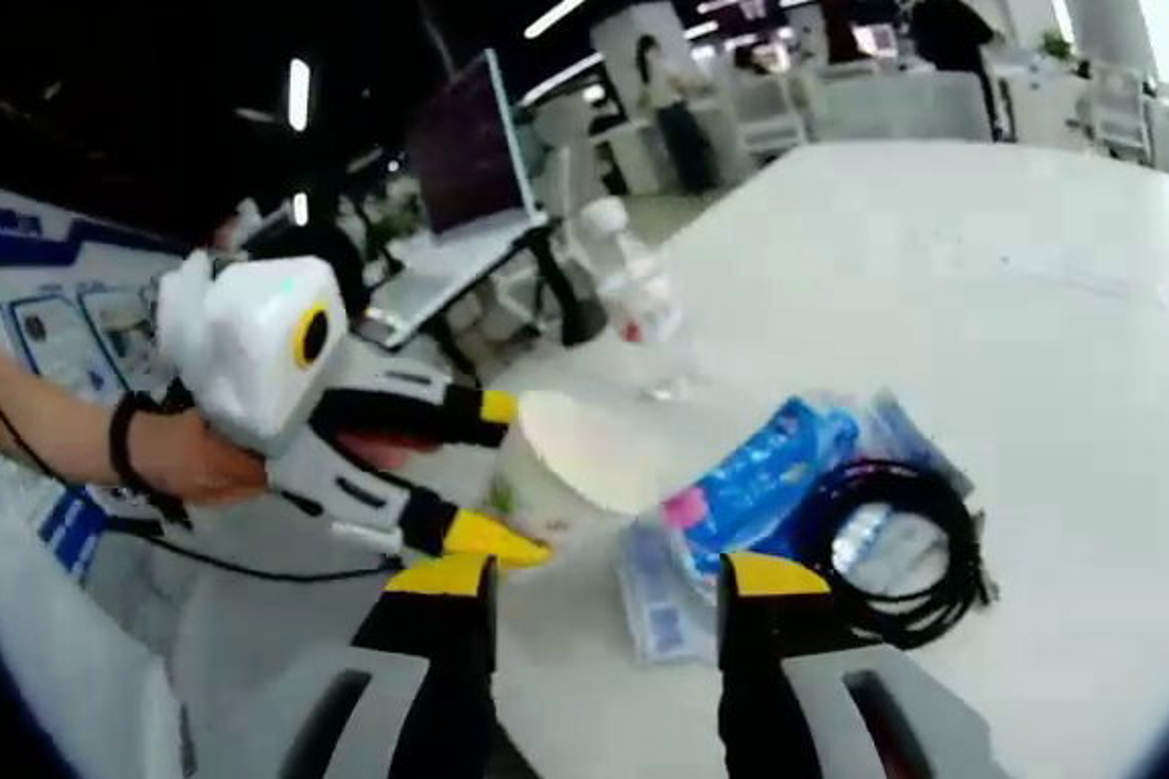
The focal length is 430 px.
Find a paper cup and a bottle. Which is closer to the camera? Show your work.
Paper cup: pixel (576, 474), depth: about 17.1 cm
Bottle: pixel (635, 287), depth: about 31.6 cm
Comparison: 17.1 < 31.6
Closer to the camera: paper cup
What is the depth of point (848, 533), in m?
0.19
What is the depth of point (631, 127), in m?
3.60
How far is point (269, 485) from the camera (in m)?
0.14
